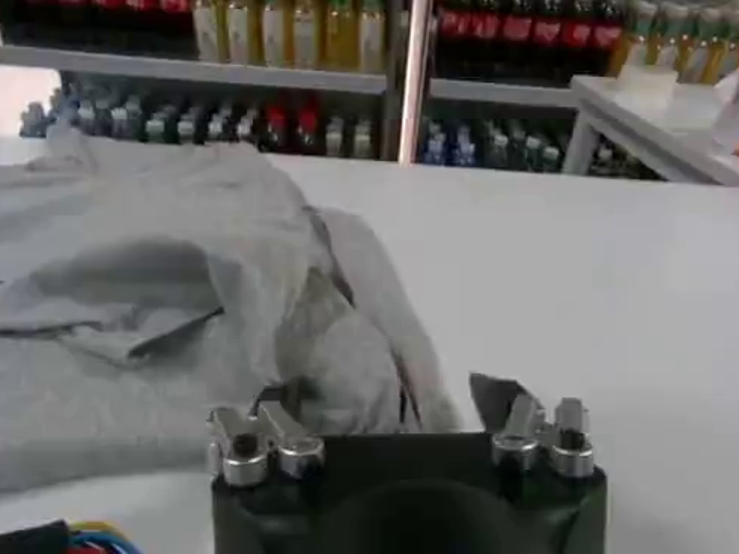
real distance the surface at (327, 337) to the surface at (414, 401):
5.2 cm
depth separation the surface at (577, 348) to the surface at (708, 225):
15.8 cm
the surface at (414, 401) distance to camera:
23.2 cm
the surface at (583, 184) camera distance:
48.9 cm
the surface at (708, 316) distance to camera:
31.0 cm
distance camera to the surface at (339, 328):
25.2 cm
measured distance the surface at (583, 184) to the surface at (577, 348):
27.0 cm
the surface at (327, 337) distance from lens:
24.6 cm
